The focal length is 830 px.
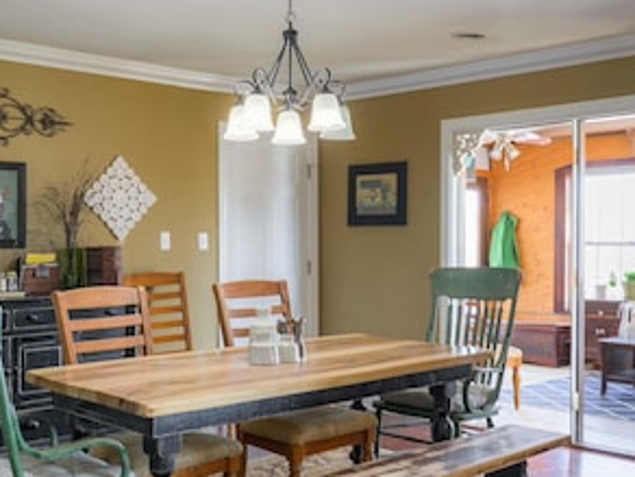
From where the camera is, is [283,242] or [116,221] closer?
[116,221]

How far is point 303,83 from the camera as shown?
6.05m

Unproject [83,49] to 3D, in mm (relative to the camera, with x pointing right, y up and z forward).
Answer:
(-1363, 1101, 4771)

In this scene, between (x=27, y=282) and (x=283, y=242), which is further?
(x=283, y=242)

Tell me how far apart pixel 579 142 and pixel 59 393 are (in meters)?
3.44

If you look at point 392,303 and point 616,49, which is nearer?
point 616,49

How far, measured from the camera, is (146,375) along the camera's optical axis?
283 centimetres

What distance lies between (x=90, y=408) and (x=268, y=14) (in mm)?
2252

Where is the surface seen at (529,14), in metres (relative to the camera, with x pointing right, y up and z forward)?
(1.04, 1.10, 4.15)

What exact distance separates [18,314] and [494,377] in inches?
94.2

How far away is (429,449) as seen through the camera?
10.2 ft

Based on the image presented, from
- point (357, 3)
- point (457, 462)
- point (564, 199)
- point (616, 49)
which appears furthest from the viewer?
point (564, 199)

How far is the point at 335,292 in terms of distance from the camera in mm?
6176

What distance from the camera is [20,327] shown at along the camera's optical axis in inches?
163

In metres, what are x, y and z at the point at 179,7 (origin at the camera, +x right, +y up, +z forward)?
(-0.66, 1.10, 3.93)

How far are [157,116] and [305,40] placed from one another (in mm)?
1283

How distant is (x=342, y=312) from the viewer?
6.13 metres

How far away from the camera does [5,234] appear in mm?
4597

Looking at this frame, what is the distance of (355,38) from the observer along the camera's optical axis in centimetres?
457

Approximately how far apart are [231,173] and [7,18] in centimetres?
207

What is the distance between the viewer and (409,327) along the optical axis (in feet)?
18.7

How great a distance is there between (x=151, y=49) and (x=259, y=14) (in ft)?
3.24

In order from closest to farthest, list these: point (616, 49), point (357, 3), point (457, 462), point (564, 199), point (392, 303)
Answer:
point (457, 462) → point (357, 3) → point (616, 49) → point (392, 303) → point (564, 199)
